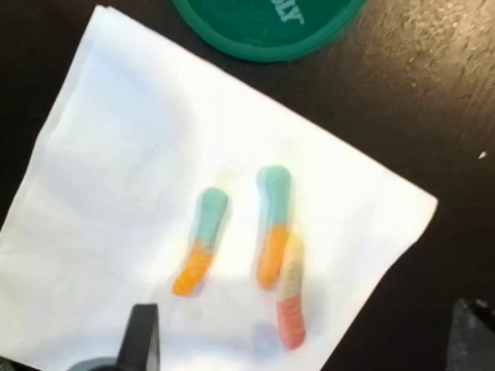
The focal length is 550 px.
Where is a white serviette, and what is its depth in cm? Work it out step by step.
Pixel: (83, 231)
Endpoints: (27, 170), (356, 315)
Size in the image = sqrt((356 - 27)^2 + (315 - 170)^2) = 360 px
Physical size: about 16.7 cm
Depth = focal length * physical size / size in the image = 550 * 16.7 / 360 = 25.5 cm
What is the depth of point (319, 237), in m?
0.249
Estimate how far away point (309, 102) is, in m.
0.233
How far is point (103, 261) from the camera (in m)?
0.257
